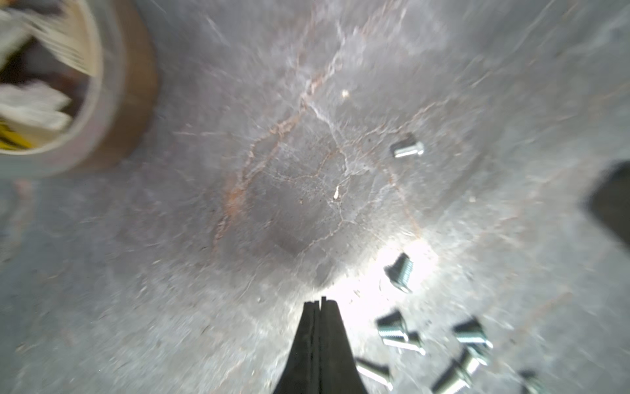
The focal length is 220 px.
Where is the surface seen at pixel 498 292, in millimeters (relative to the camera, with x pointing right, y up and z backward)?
(101, -53, -123)

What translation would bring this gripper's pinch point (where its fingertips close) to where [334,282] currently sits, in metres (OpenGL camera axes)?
(0.009, 0.003, -0.027)

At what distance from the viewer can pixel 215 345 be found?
126mm

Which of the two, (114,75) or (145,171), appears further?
(145,171)

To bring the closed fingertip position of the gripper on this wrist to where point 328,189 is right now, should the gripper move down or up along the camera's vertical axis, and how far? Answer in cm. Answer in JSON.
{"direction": "up", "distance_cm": 5.2}

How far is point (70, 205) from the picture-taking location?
0.116m

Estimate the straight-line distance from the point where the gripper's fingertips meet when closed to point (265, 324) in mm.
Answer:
46

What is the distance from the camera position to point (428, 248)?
0.120m

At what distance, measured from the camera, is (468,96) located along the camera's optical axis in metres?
0.111

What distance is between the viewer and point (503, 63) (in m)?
0.109

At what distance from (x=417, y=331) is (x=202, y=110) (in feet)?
0.531

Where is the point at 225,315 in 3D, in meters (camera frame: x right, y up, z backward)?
(-0.052, -0.065, -0.124)

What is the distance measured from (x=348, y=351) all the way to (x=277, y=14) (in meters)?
0.134

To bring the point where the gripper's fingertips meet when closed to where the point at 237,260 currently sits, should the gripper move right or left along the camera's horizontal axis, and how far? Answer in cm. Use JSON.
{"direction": "left", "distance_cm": 4.4}

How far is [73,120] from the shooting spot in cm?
10.4

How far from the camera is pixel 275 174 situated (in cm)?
11.5

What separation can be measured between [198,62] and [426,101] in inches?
4.51

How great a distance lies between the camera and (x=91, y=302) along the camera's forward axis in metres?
0.123

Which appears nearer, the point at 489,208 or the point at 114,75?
the point at 114,75

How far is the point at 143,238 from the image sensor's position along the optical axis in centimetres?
11.9

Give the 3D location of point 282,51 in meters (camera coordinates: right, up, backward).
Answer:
(-0.017, 0.064, -0.108)

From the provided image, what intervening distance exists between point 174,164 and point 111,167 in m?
0.032

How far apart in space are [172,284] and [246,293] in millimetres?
41

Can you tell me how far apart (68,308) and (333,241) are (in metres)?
0.153
